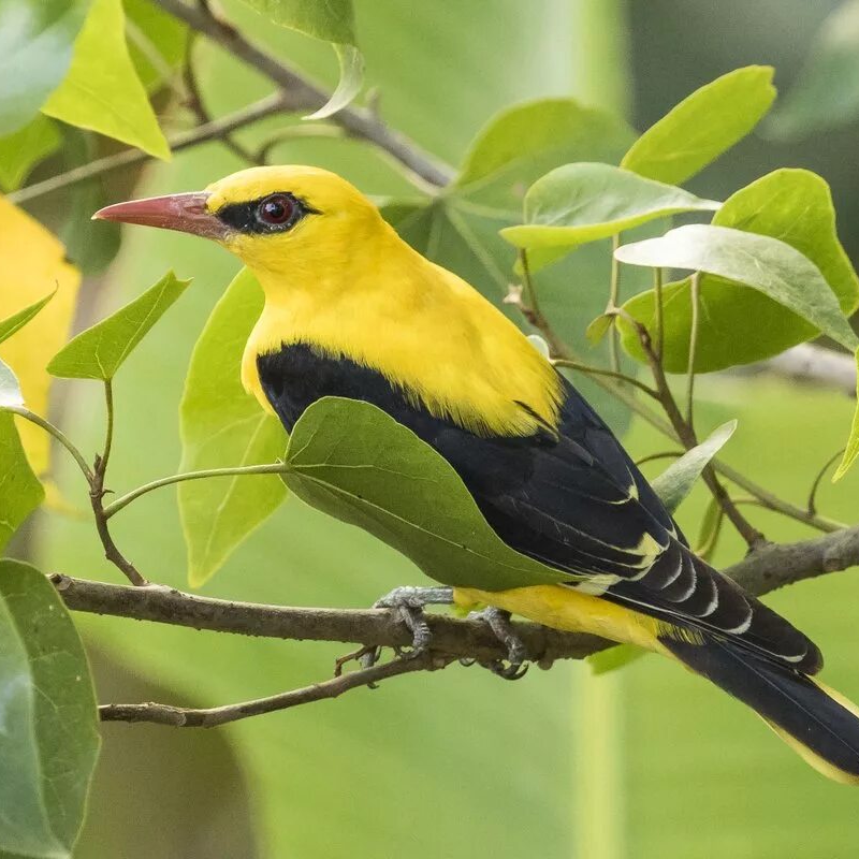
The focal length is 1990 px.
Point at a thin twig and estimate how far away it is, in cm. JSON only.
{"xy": [266, 702], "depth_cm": 35.5}
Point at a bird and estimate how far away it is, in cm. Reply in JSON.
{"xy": [499, 441], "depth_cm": 44.4}
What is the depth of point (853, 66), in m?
0.627
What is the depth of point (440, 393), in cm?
44.8
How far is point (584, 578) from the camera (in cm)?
41.2
